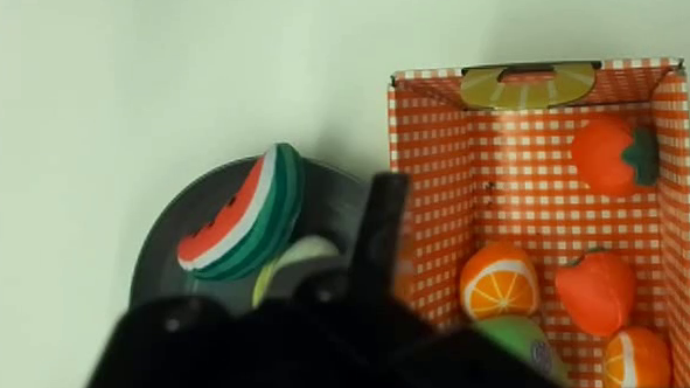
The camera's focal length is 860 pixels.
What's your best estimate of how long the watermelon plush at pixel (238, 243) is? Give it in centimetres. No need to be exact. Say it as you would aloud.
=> Eleven centimetres
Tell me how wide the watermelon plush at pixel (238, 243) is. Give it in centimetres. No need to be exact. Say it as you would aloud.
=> Five centimetres
